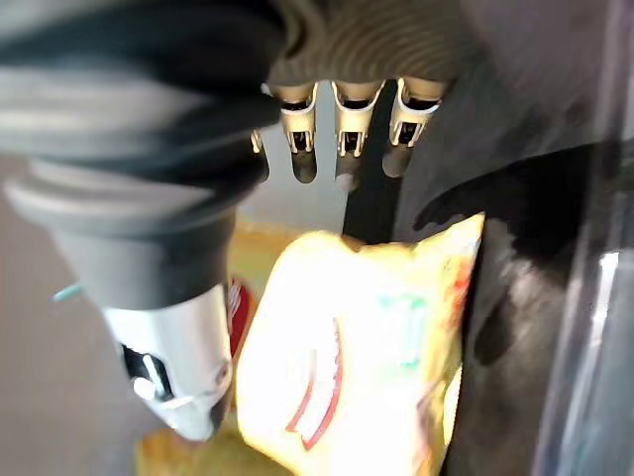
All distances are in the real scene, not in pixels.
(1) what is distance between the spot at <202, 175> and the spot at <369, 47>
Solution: 50 mm.
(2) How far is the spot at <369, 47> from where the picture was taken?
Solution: 73 mm.
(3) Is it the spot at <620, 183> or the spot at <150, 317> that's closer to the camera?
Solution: The spot at <150, 317>.
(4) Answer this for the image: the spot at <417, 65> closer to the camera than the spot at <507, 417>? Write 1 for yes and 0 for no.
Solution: 1
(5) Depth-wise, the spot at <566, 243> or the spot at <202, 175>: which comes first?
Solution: The spot at <202, 175>.
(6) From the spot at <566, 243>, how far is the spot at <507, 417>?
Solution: 91 mm.
